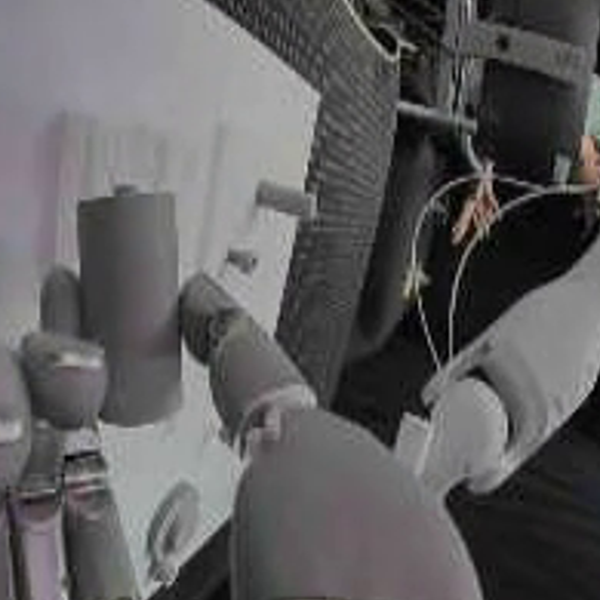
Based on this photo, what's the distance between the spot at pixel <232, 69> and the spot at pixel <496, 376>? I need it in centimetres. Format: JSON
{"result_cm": 34.4}
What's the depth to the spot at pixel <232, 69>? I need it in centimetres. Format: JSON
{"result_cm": 24.3}
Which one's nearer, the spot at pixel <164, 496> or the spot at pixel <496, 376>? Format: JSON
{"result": "spot at pixel <164, 496>"}
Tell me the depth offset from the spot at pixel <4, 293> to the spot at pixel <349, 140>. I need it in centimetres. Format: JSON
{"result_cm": 36.1}
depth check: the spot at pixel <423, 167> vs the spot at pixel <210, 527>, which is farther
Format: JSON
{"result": "spot at pixel <423, 167>"}
